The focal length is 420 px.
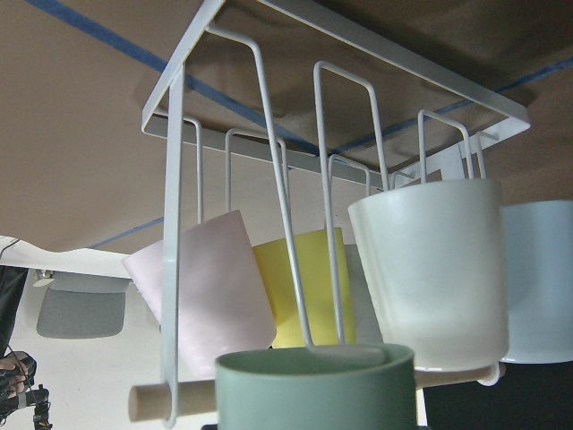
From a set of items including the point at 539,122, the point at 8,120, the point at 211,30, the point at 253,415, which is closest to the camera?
the point at 253,415

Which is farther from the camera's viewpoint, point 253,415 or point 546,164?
point 546,164

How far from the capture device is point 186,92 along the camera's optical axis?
25.1 centimetres

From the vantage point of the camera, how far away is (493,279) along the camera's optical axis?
0.616 ft

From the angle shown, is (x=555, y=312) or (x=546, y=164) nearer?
(x=555, y=312)

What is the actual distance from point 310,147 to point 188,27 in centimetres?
14.6

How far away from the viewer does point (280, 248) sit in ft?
0.871

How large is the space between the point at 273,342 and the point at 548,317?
0.153 metres

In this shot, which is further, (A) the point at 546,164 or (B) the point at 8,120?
(A) the point at 546,164

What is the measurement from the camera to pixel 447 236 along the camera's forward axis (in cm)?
18.5

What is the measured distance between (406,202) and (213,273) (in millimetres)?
107

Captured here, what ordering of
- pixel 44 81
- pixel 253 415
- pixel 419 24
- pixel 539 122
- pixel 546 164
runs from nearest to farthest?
pixel 253 415
pixel 419 24
pixel 44 81
pixel 539 122
pixel 546 164

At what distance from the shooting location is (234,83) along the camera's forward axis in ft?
0.803

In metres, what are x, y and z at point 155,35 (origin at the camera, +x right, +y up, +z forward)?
(-0.065, 0.090, 0.205)

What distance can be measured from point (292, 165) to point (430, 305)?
16.9 centimetres

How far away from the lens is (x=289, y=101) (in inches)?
10.44

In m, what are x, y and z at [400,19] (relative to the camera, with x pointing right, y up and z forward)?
(0.055, 0.096, 0.202)

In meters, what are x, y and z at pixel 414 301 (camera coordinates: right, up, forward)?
(0.059, -0.038, 0.191)

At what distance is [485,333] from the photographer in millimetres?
186

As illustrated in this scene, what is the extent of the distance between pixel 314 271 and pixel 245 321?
0.058m

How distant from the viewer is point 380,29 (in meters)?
0.208

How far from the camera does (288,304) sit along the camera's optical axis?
0.264m

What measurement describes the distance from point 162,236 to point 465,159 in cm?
37.4
